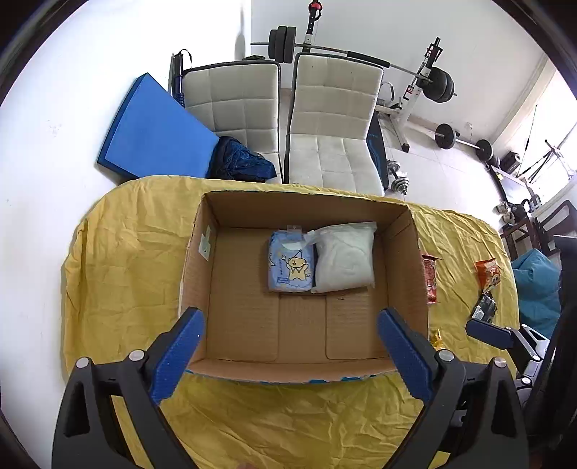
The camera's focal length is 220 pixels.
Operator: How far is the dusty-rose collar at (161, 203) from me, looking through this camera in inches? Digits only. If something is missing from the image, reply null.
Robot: null
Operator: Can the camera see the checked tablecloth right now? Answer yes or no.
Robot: no
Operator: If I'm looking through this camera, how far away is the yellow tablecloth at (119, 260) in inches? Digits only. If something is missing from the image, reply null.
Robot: 13.1
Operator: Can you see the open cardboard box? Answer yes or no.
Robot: yes
